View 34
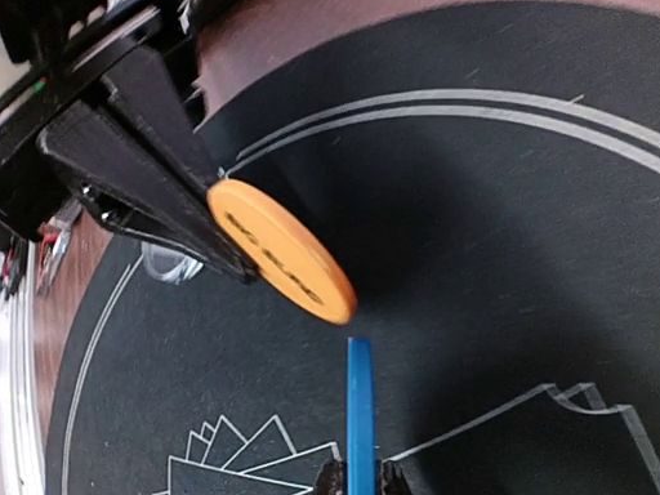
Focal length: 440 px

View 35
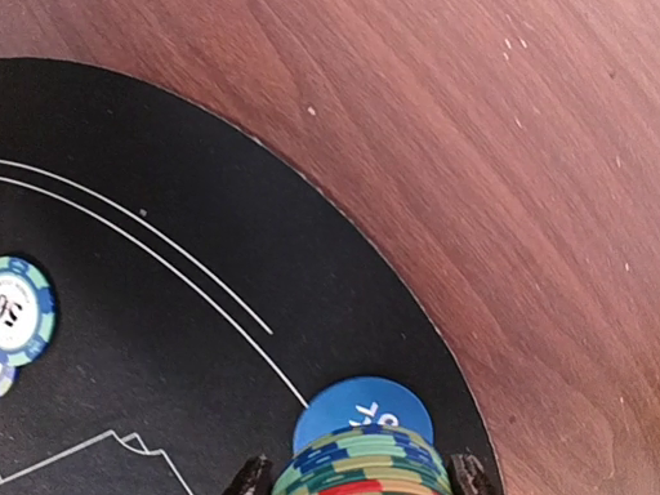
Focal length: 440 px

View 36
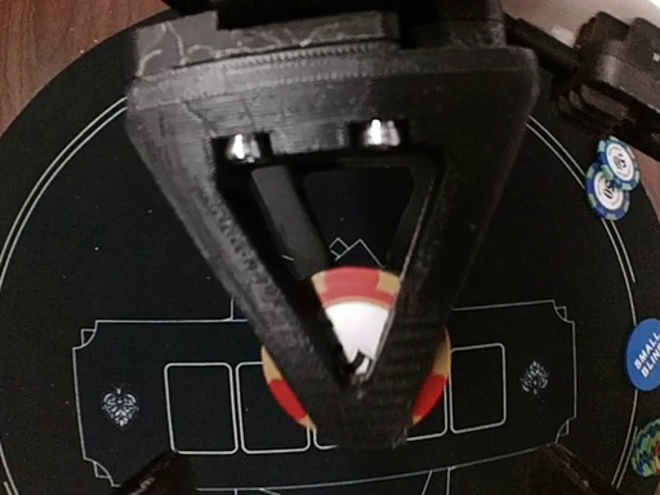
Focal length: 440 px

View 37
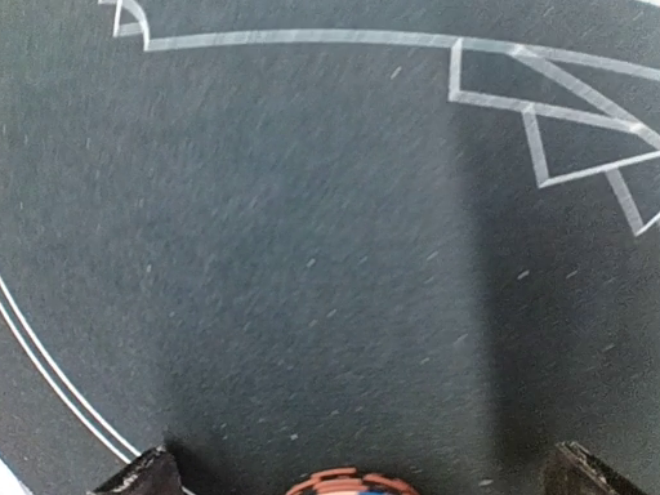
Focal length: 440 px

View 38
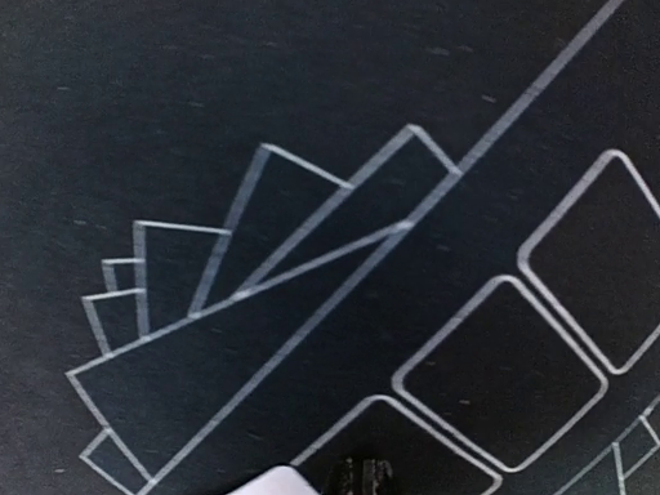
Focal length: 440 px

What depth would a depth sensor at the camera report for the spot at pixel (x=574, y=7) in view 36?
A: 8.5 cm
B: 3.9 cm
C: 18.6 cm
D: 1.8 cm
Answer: A
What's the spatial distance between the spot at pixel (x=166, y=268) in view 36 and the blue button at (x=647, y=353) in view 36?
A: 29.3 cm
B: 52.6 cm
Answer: A
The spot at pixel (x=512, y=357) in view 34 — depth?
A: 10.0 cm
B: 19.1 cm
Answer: A
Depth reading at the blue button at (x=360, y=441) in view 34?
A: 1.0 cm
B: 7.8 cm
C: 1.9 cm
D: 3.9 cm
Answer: B
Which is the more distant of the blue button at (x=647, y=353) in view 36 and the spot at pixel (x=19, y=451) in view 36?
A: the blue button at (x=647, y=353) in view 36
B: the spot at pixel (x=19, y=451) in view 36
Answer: A
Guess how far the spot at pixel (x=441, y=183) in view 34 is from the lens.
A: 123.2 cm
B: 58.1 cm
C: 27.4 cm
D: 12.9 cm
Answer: D
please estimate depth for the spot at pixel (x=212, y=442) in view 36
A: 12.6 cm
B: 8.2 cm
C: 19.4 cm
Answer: C
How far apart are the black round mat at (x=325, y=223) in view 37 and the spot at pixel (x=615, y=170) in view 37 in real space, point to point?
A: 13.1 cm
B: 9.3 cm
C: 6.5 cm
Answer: C
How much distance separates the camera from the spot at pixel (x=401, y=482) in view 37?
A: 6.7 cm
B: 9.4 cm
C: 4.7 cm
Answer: B
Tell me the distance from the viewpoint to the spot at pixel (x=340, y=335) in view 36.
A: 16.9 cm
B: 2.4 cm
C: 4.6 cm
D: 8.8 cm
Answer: D
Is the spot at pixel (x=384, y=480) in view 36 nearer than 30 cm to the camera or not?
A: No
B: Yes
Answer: B
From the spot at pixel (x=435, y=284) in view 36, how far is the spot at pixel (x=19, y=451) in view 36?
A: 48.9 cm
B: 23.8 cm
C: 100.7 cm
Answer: B
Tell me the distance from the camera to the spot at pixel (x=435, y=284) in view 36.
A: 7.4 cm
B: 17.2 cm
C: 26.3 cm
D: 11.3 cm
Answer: A
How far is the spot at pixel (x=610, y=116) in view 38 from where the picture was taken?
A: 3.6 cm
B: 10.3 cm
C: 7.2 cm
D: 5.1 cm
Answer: C
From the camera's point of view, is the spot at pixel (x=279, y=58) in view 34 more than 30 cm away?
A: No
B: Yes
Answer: A
